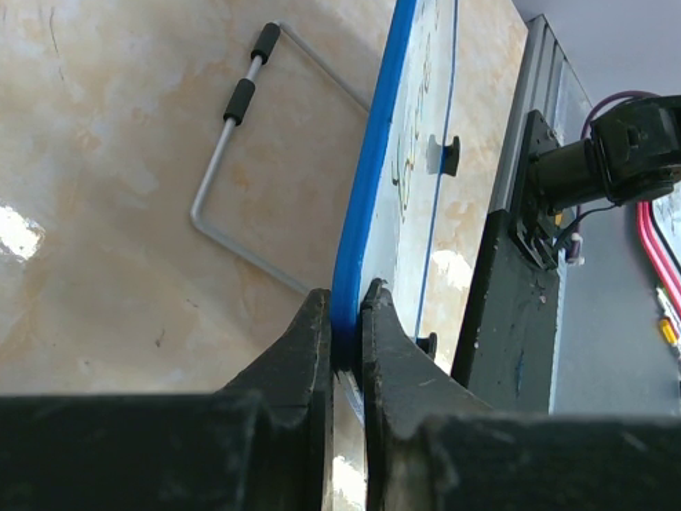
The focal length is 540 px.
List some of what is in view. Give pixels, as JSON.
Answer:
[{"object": "bent wire bracket", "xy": [239, 101]}]

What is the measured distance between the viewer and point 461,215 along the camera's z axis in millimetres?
443

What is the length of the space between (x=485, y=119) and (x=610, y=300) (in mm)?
303

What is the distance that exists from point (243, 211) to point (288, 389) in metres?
0.21

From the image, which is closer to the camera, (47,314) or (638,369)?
(47,314)

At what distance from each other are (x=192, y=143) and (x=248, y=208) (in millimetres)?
43

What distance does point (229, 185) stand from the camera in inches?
10.67

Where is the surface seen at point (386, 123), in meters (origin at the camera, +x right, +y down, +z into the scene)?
(0.011, -0.033, 0.132)

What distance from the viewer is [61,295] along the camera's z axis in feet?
0.66

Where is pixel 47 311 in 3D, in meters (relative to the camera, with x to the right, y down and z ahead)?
(-0.107, 0.021, 0.197)

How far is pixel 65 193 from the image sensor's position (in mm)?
211

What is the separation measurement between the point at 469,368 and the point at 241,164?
0.22 metres

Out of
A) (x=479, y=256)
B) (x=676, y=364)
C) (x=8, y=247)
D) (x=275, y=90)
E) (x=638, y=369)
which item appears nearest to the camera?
(x=8, y=247)

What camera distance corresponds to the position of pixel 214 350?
24.6 cm

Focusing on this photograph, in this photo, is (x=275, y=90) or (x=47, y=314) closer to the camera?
(x=47, y=314)

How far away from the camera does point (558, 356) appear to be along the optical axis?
51.8 cm

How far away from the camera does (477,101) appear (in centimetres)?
51.8

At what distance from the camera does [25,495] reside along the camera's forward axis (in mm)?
33
